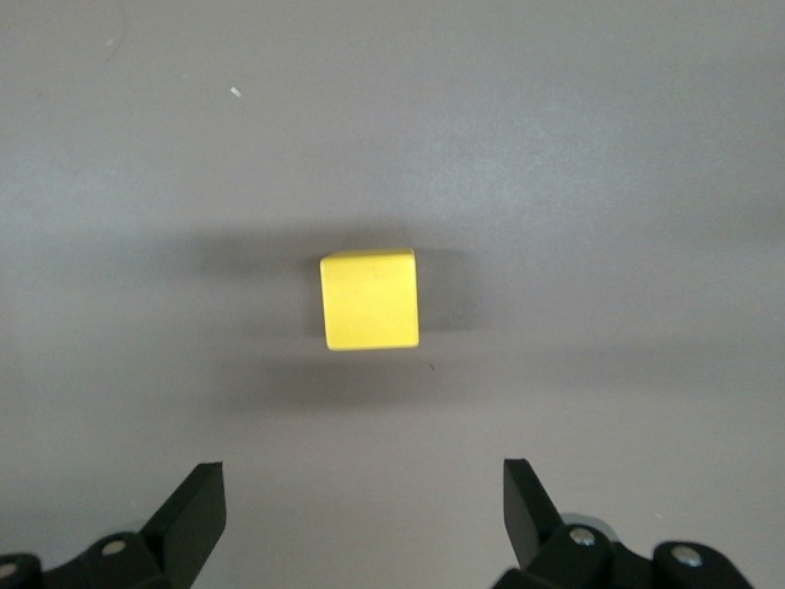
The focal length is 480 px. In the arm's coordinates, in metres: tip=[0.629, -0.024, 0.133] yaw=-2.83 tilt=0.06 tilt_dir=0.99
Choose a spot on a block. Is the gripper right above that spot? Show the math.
Block: pixel (371, 301)
Going straight down, the gripper lands at: (385, 357)
Offset right in the picture ≈ -0.005 m
Offset up in the picture ≈ 0.045 m
Picture right, in the arm's axes = (cos(yaw), sin(yaw)) = (cos(-2.83), sin(-2.83)) = (-0.952, -0.307)
Picture up, in the arm's axes = (-sin(yaw), cos(yaw)) = (0.307, -0.952)
Move = offset right · picture right + offset up · picture up = -0.005 · (-0.952, -0.307) + 0.045 · (0.307, -0.952) = (0.019, -0.041) m
New position = tip + move = (0.629, -0.024) + (0.019, -0.041) = (0.648, -0.065) m
Distance to move = √(0.019² + (-0.041)²) = 0.045 m
Lined up (within 0.02 m)? 0.045 ≥ 0.02, so no
